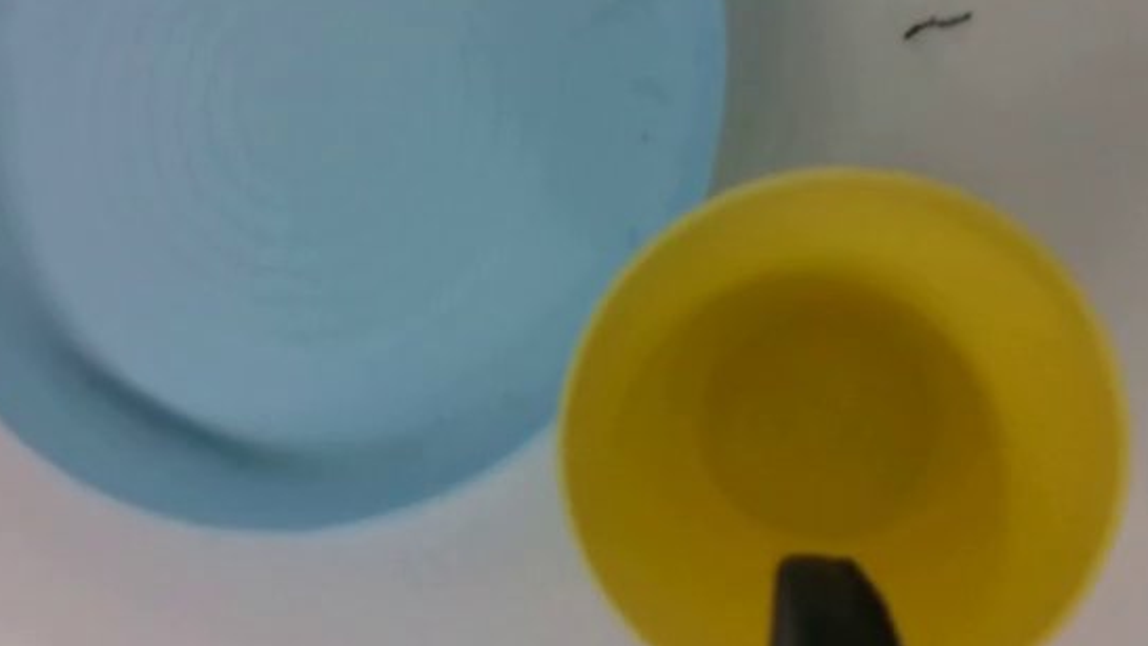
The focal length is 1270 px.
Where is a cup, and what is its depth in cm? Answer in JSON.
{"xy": [839, 388], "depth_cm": 26.3}
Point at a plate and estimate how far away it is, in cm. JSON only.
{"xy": [303, 133], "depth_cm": 29.3}
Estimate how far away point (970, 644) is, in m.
0.20
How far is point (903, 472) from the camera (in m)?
0.26
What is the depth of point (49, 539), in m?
0.30
